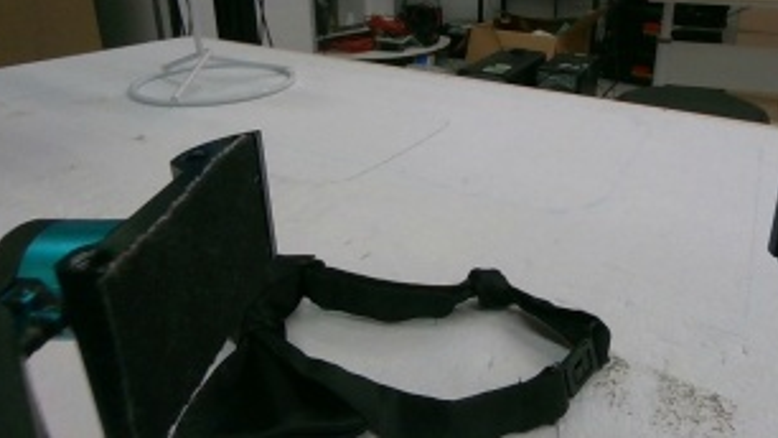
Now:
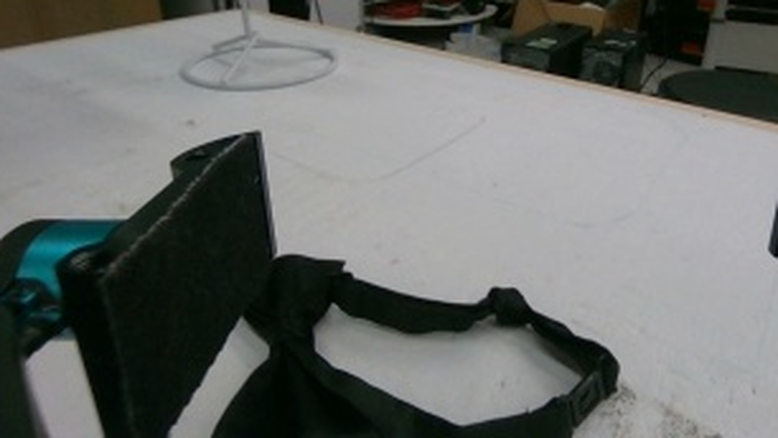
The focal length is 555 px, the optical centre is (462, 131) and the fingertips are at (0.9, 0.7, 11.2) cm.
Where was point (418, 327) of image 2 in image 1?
[396, 314]
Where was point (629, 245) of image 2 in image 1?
[605, 227]
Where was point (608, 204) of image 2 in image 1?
[581, 192]
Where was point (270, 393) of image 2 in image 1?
[241, 382]
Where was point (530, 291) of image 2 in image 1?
[510, 273]
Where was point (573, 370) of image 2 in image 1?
[562, 345]
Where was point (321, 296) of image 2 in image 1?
[292, 288]
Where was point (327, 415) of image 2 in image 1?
[304, 402]
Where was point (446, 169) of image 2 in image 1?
[414, 168]
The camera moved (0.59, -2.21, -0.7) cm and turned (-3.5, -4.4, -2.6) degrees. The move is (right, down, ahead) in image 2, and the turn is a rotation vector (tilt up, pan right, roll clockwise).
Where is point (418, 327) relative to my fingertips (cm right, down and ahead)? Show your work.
Match in image 1: (396, 314)
Lens distortion: small
Without the rotation = (396, 314) rotated by (3.5, 4.4, 2.6) degrees = (432, 274)
Shift in y = 274 - 327 = -53 px
Pixels from centre = 274 - 131 = 143 px
Depth = (focal length * move down - pixels from centre * move ahead) / shift = (555 * (-2.21) - 143 * (-0.7)) / (-53) = (-1226.55 - (-100.1)) / (-53) = -1126.45 / (-53) = 21.3 cm
Right of the camera = (x - centre x) * depth / focal length = (418 - 462) * 21.3 / 555 = -1.7 cm
Down from the camera = (y - centre y) * depth / focal length = (327 - 131) * 21.3 / 555 = 7.5 cm
Offset = (right, down, depth) - fingertips = (-1.7, 7.5, 21.3) - (0.9, 0.7, 11.2) = (-2.6, 6.8, 10.1) cm
Would closing now pinch that exact spot? no
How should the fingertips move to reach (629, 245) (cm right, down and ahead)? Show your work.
Match in image 1: (605, 227)
Lens distortion: small
Without the rotation = (605, 227) rotated by (3.5, 4.4, 2.6) degrees = (646, 202)
Shift in y = 202 - 245 = -43 px
Pixels from centre = 202 - 131 = 71 px
Depth = (focal length * move down - pixels from centre * move ahead) / shift = (555 * (-2.21) - 71 * (-0.7)) / (-43) = (-1226.55 - (-49.7)) / (-43) = -1176.85 / (-43) = 27.4 cm
Right of the camera = (x - centre x) * depth / focal length = (629 - 462) * 27.4 / 555 = 8.2 cm
Down from the camera = (y - centre y) * depth / focal length = (245 - 131) * 27.4 / 555 = 5.6 cm
Offset = (right, down, depth) - fingertips = (8.2, 5.6, 27.4) - (0.9, 0.7, 11.2) = (7.3, 4.9, 16.2) cm
Would closing now pinch that exact spot? no
